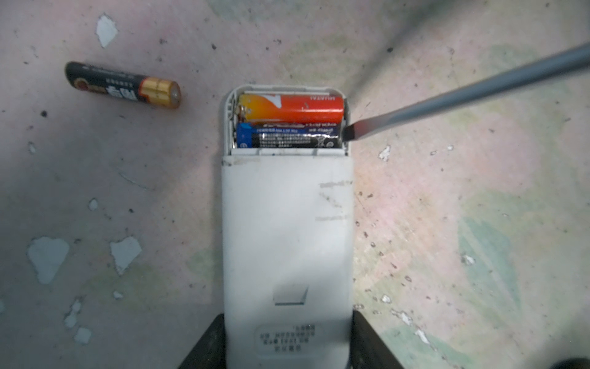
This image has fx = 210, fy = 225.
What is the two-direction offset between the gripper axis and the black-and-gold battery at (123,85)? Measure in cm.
left: 6.6 cm, then up: 9.0 cm
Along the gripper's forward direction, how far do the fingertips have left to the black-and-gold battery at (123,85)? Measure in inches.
1.4 in
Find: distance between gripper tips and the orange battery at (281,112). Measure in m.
0.084 m
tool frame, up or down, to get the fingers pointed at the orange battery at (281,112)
up
